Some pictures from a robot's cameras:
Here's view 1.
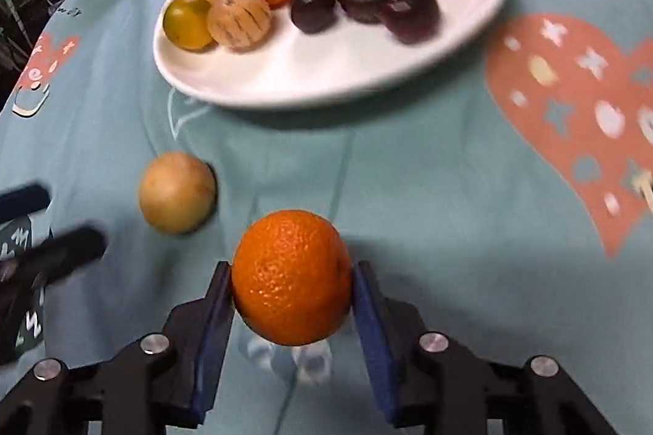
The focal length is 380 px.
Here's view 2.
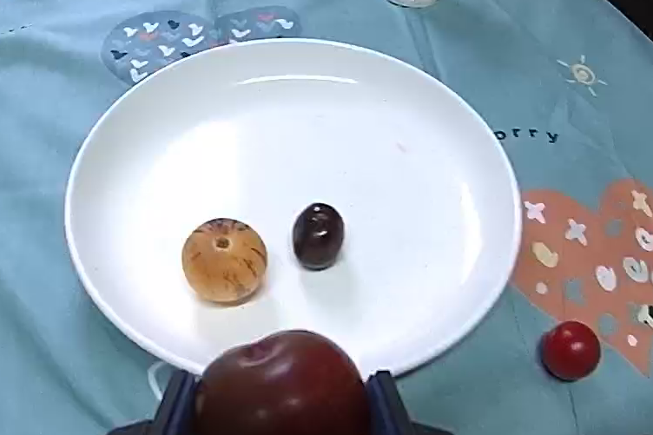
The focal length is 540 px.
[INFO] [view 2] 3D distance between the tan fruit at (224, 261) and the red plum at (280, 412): 5.9 inches
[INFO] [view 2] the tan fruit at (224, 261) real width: 1.6 inches
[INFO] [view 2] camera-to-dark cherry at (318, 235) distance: 10.6 inches
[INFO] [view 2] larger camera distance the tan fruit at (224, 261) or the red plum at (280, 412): the tan fruit
